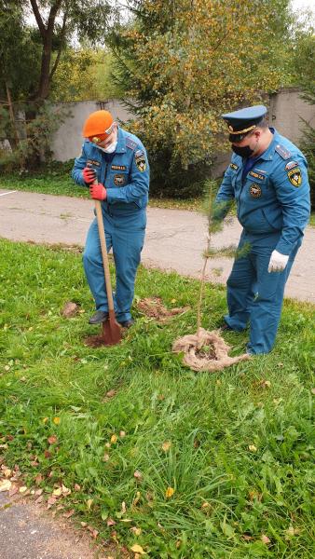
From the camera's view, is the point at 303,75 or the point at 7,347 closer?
the point at 7,347

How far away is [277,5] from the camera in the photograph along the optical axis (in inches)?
482

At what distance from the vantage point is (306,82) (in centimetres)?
1005

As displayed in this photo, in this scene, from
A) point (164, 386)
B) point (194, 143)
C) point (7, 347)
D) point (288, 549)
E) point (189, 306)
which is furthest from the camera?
point (194, 143)

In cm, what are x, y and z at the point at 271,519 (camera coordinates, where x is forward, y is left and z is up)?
(226, -56, -118)

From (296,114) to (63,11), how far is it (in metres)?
7.74

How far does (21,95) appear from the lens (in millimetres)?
14961

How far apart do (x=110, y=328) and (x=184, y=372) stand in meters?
0.82

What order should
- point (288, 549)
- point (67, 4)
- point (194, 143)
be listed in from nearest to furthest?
1. point (288, 549)
2. point (194, 143)
3. point (67, 4)

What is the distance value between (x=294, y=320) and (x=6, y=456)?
260 cm

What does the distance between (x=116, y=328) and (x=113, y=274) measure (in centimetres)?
158

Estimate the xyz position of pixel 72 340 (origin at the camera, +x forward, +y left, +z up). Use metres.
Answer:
(3.88, 0.72, -0.52)

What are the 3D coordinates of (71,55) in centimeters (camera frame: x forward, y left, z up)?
(1561, 294, 764)

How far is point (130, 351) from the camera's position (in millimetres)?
3516

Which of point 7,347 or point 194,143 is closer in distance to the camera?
point 7,347

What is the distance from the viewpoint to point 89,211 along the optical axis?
32.8 ft

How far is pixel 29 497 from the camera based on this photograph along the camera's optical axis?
2.53 m

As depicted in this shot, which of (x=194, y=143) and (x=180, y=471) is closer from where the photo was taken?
(x=180, y=471)

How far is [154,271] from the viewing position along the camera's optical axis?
5738 millimetres

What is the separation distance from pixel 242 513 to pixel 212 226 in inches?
74.8

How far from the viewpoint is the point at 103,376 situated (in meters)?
3.34

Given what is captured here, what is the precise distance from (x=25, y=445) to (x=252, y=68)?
12.0m

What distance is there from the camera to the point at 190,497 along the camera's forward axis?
2.38 meters
